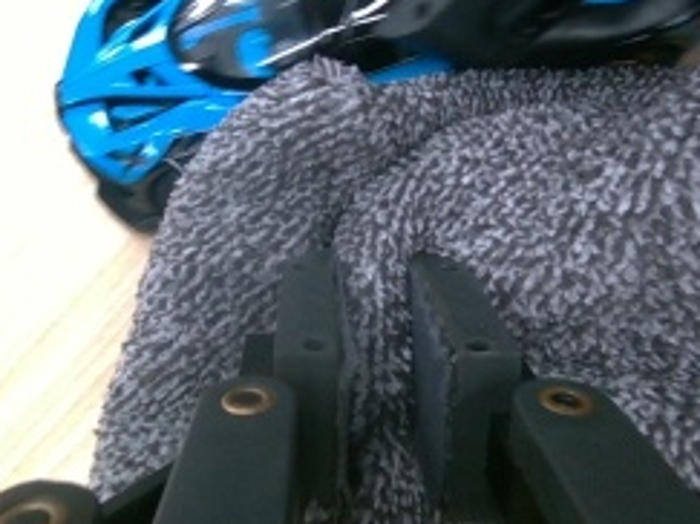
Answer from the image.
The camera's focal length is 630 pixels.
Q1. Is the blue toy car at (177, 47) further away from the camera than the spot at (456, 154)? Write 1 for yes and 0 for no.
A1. 1

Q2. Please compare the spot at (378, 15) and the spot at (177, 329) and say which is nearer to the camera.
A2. spot at (177, 329)

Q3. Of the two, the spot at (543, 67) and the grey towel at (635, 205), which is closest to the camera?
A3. grey towel at (635, 205)

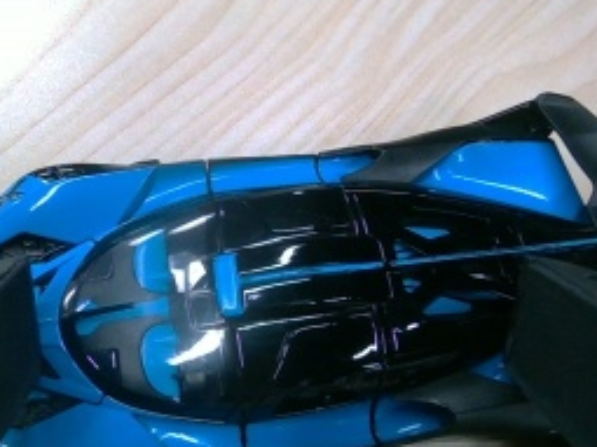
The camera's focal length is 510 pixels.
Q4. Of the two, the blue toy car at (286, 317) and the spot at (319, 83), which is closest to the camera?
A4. blue toy car at (286, 317)

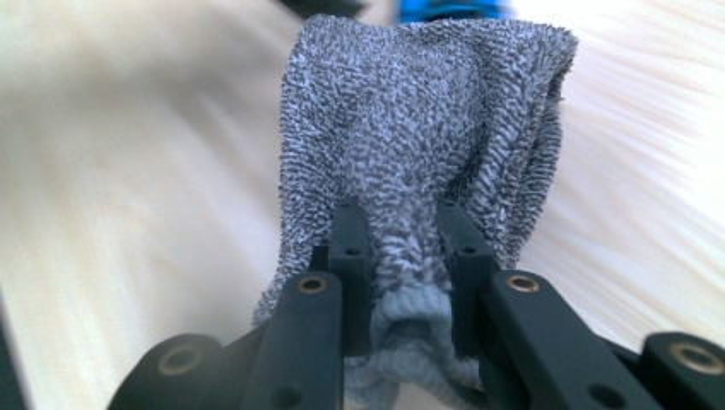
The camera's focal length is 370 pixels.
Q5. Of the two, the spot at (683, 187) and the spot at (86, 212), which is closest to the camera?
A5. spot at (683, 187)

